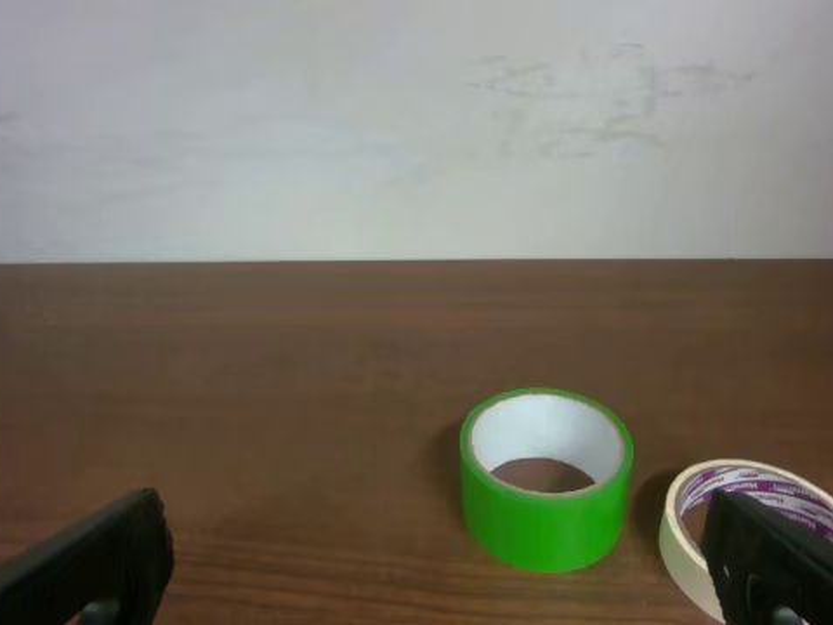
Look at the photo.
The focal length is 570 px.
what side of the gripper is the white tape roll located at (681, 532) on, horizontally speaking, in this image?
[A] left
[B] right
[B]
Horizontally, relative to the green tape roll located at (547, 478), is the white tape roll located at (681, 532) left or right in the picture?
[A] right
[B] left
[A]
Should the gripper go down or up in the frame to narrow its gap to the white tape roll located at (681, 532)?
[A] up
[B] down
[B]
